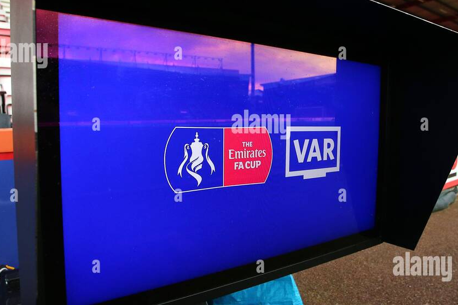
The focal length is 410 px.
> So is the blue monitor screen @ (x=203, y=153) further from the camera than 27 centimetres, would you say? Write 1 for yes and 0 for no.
1
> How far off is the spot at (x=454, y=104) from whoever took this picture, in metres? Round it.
The depth is 0.76 metres.
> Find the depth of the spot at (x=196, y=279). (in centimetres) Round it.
Roughly 61 centimetres from the viewpoint.
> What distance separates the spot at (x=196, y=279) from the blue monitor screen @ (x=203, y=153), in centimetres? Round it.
Approximately 19 centimetres.
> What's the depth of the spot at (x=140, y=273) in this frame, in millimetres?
Around 567 millimetres.
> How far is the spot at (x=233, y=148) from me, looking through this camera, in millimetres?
It's about 623 millimetres away.
